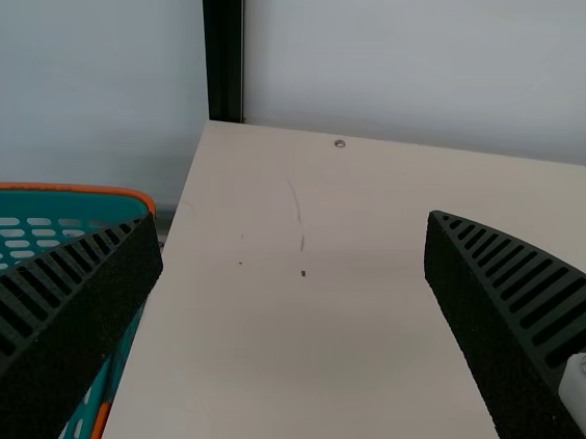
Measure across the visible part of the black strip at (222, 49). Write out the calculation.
Physical size ≈ 4.0 cm
Edge pixels: (206, 49), (242, 49)
Size in the image = 242 - 206 = 36 px
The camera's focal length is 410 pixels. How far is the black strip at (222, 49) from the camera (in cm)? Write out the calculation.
Distance = focal length · physical size / size in the image = 410 · 4.0 / 36 = 45.6 cm
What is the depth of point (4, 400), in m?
0.070
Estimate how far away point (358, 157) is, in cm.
50.5
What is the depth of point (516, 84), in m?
0.531
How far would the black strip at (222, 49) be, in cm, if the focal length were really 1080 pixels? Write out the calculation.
Distance = focal length · physical size / size in the image = 1080 · 4.0 / 36 = 120.0 cm
